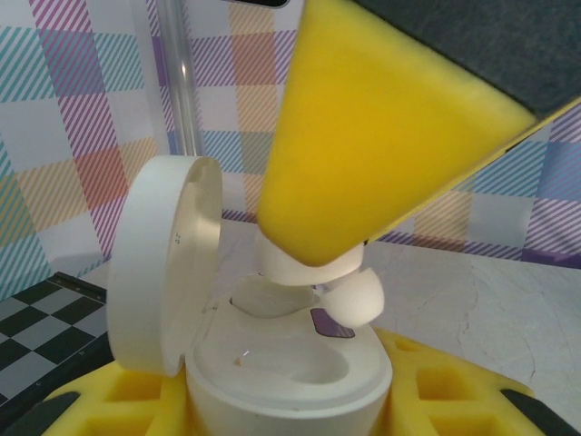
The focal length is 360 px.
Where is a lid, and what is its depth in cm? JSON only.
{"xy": [164, 256], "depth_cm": 4.8}
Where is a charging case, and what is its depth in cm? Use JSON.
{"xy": [295, 372], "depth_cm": 5.9}
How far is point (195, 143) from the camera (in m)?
0.756
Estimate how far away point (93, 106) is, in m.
0.567
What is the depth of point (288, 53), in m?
0.628
